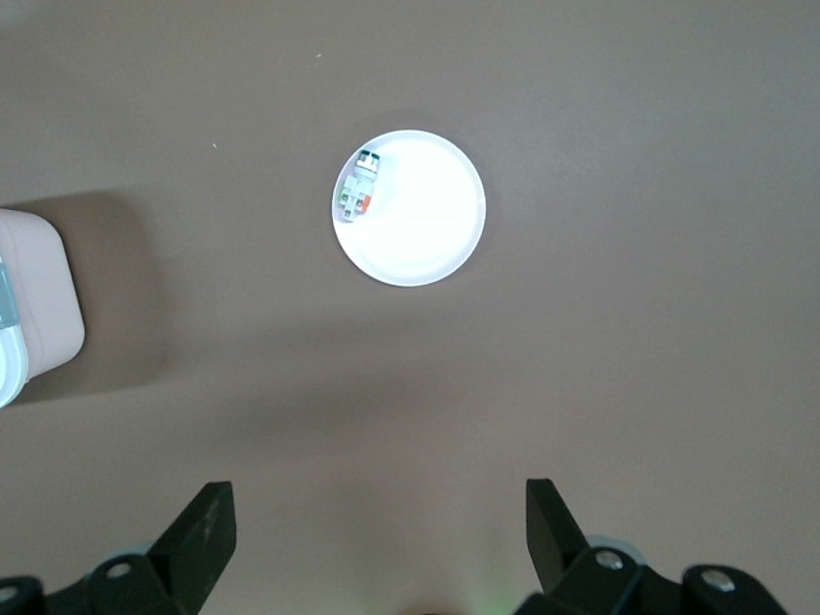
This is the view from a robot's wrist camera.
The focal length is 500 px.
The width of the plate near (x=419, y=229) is 18.6 cm.
